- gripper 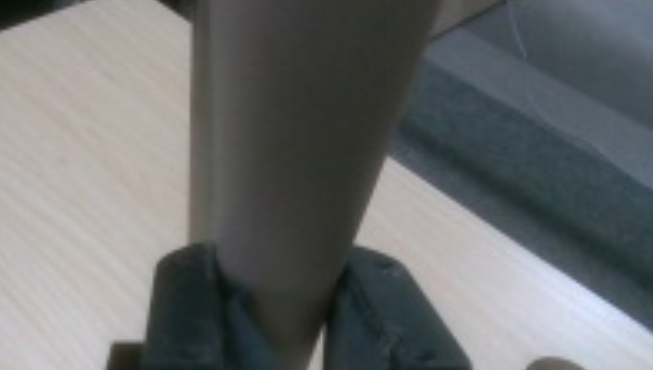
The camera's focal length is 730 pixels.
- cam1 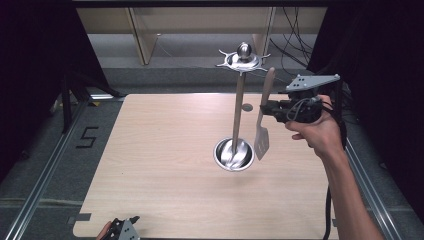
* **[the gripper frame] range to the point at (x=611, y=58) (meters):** 2.36
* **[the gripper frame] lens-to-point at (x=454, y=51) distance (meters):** 2.24
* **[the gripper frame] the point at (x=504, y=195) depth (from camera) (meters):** 1.82
